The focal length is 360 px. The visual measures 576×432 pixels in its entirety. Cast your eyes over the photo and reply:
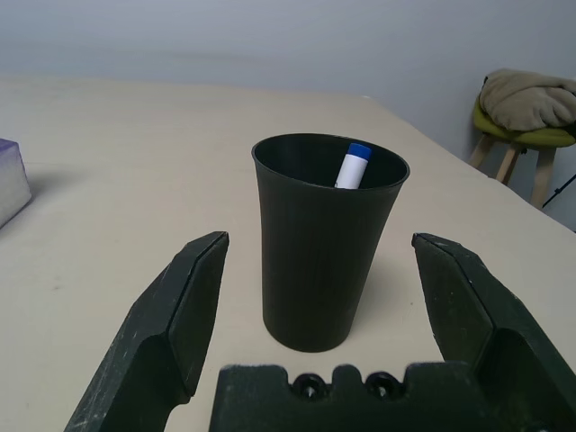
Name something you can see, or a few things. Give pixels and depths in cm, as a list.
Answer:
- black cup (327, 238): 16.9 cm
- marker pen (353, 165): 21.0 cm

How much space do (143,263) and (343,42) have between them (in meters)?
1.134

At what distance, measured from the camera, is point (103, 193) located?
0.376 meters

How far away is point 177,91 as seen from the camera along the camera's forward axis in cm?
90.1

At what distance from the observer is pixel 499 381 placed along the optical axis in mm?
78

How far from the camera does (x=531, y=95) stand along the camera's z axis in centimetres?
120.9

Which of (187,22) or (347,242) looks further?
(187,22)

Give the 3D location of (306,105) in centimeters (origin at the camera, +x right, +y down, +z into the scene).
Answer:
(5.5, -26.6, 86.0)

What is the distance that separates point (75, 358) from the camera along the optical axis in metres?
0.199

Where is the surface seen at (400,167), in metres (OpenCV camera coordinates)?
(0.062, -0.025, 0.188)

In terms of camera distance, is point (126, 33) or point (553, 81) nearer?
point (126, 33)

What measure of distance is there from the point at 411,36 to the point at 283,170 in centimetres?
127.9

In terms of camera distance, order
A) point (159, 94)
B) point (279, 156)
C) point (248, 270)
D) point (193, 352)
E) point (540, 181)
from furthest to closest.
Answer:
1. point (540, 181)
2. point (159, 94)
3. point (248, 270)
4. point (279, 156)
5. point (193, 352)

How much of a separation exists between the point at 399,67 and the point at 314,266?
131.7 centimetres

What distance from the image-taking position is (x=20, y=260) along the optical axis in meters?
0.270

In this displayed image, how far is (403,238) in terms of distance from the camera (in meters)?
0.343

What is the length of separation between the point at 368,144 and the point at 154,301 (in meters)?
0.163

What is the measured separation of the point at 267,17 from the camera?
1.058 metres
